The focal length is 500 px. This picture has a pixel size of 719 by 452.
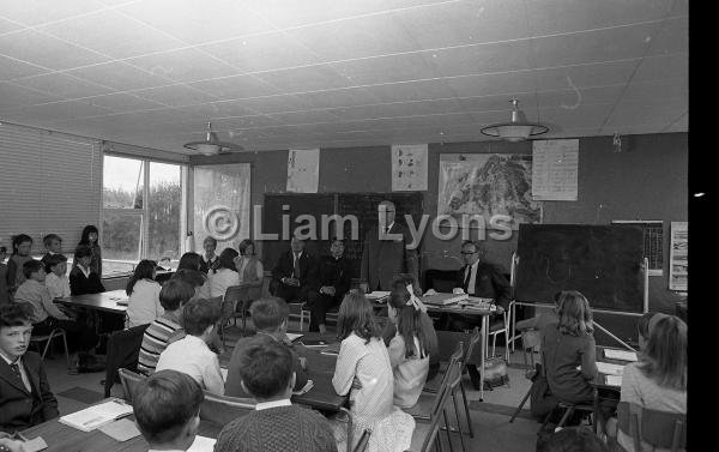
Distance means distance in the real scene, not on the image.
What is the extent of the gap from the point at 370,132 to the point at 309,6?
3769 millimetres

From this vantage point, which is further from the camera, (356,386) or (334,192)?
(334,192)

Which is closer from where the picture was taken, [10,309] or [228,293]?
[10,309]

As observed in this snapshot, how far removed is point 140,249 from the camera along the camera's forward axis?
839cm

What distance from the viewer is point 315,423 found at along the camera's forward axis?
157cm

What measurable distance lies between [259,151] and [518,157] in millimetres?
4219

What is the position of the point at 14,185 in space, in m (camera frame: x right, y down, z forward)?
(-4.40, -0.52, 6.39)

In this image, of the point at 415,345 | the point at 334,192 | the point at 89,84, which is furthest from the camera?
the point at 334,192

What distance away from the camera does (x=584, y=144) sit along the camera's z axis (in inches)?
255

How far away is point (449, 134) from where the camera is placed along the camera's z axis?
21.3 feet

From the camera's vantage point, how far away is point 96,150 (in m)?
7.41

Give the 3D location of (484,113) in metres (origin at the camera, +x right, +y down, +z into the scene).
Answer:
(1.29, -1.16, 5.14)

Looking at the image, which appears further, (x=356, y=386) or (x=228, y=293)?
(x=228, y=293)

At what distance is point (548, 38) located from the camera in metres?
3.03

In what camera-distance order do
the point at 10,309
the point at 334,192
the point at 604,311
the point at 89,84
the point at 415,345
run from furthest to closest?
the point at 334,192 → the point at 604,311 → the point at 89,84 → the point at 415,345 → the point at 10,309

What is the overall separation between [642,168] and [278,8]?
5.38 meters

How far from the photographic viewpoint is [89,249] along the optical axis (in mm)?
5723

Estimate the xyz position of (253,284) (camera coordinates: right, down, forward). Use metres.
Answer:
(-1.34, 0.74, 6.29)

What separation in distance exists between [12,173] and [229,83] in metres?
4.03

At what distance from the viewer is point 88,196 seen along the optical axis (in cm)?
734

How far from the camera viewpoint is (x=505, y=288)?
5773 mm

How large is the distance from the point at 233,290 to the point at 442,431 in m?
3.04

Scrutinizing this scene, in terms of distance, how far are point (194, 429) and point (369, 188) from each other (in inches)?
246
